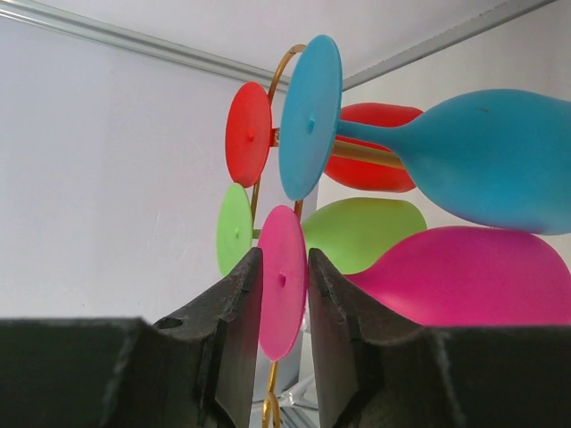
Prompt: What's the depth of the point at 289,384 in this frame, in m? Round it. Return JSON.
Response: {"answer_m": 0.84}

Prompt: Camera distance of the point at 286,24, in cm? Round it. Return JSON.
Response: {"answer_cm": 56}

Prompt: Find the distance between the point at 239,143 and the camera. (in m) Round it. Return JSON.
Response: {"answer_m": 0.27}

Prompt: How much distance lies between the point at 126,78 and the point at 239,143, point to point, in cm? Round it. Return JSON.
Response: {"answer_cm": 51}

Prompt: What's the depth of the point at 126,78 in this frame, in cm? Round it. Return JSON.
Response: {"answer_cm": 65}

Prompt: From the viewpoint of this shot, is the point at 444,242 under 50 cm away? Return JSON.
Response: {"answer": true}

